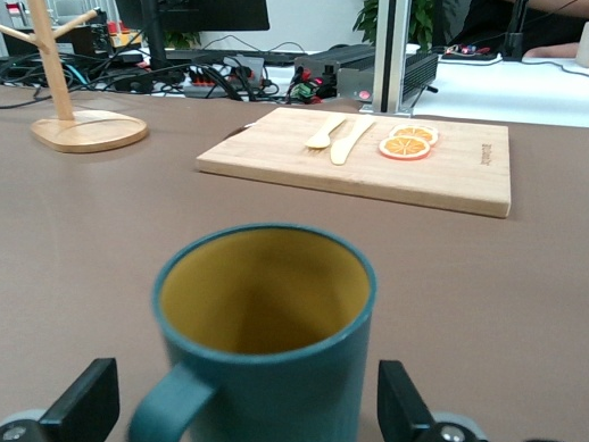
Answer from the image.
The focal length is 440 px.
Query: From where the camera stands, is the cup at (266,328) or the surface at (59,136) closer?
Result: The cup at (266,328)
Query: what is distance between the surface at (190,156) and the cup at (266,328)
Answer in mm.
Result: About 386 millimetres
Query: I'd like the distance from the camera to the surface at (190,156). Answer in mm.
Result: About 561 millimetres
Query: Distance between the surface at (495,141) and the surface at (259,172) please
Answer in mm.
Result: About 286 millimetres
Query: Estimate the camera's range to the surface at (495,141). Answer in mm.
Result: About 535 millimetres
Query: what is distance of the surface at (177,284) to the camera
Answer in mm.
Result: About 177 millimetres
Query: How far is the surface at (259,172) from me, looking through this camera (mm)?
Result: About 480 millimetres
